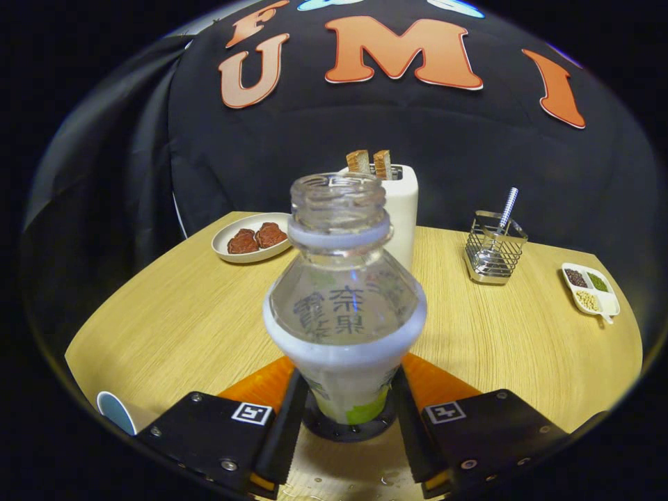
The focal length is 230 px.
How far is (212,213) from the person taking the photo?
0.814 meters

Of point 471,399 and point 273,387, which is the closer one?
point 471,399

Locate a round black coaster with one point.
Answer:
[348,431]

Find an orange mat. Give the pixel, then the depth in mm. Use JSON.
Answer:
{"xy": [435, 383], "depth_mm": 85}

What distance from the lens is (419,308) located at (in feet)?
0.258

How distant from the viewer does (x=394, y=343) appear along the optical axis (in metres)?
0.069

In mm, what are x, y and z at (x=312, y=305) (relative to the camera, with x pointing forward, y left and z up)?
(73, 7, -21)

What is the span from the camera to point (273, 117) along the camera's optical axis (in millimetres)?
497

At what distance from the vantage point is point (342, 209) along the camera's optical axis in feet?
0.223

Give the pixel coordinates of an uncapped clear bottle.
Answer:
[344,305]

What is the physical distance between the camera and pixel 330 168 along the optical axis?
524mm

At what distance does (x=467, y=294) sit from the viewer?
276mm

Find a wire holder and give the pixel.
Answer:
[493, 255]

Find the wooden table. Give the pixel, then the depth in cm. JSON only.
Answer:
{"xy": [177, 320], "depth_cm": 24.9}

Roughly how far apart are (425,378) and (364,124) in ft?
1.690

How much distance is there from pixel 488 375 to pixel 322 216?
0.245 meters

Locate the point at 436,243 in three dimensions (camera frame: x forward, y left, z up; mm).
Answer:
(406, -196, 16)

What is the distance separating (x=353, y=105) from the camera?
40.6 centimetres

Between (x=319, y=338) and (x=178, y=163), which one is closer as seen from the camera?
(x=319, y=338)

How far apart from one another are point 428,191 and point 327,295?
1.523ft

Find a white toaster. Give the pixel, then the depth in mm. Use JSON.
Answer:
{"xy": [402, 209], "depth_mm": 228}

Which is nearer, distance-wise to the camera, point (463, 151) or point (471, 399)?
point (471, 399)

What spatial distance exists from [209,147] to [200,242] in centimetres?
45.4
